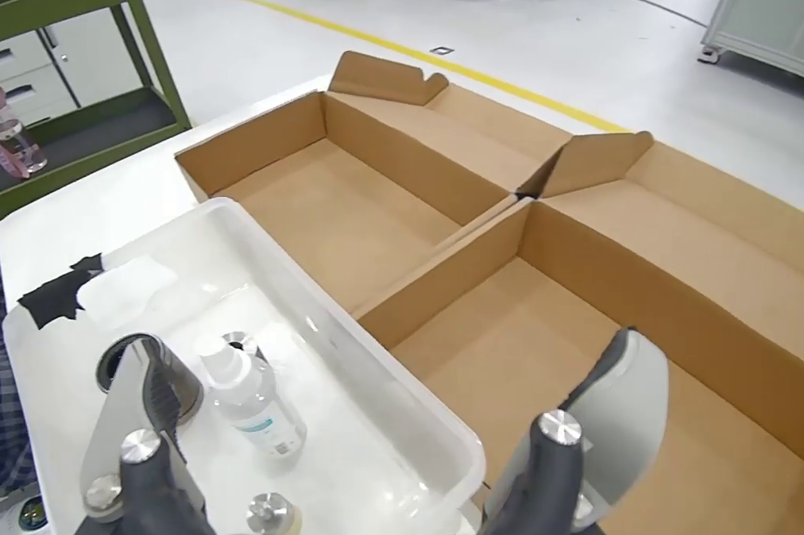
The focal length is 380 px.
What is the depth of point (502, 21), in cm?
224.6
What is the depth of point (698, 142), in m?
1.379
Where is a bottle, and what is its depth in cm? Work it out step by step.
Location: (254, 394)
Edges: (222, 414), (276, 383)
Apparent size = √((276 − 222)² + (414 − 383)²) = 62 px
Real size ≈ 3.4 cm
Depth = focal length × real size / apparent size = 380 × 3.4 / 62 = 20.8 cm
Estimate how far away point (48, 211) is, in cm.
50.2
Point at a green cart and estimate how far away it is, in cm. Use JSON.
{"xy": [151, 49], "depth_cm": 78.7}
